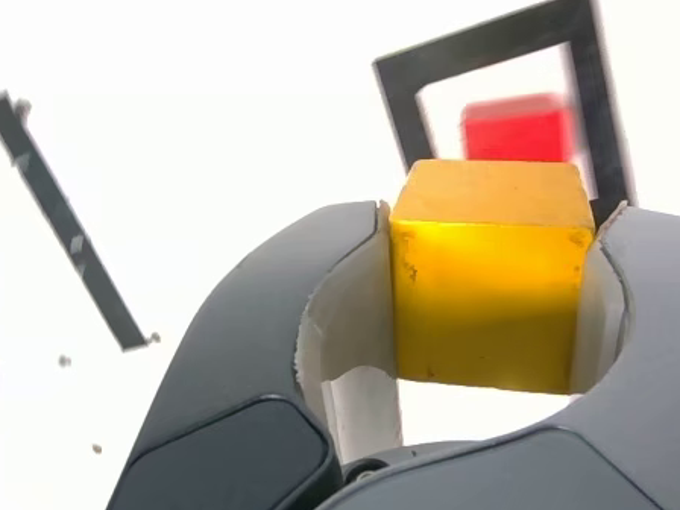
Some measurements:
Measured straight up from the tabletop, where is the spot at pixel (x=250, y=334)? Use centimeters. Its height is 19.9 cm.
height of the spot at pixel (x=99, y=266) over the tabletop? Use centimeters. Its height is 0.0 cm.
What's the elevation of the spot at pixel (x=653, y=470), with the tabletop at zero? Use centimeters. It's 22.1 cm up.
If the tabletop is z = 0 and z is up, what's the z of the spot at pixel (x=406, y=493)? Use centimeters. It's 22.4 cm up.
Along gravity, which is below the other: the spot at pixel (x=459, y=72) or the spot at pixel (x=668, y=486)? The spot at pixel (x=459, y=72) is lower.
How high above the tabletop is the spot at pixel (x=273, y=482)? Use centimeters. Its height is 22.1 cm.
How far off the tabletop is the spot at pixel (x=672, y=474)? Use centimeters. Its height is 22.2 cm.
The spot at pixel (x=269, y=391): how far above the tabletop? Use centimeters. It's 20.9 cm up.
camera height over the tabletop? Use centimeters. The camera is at 26.7 cm.
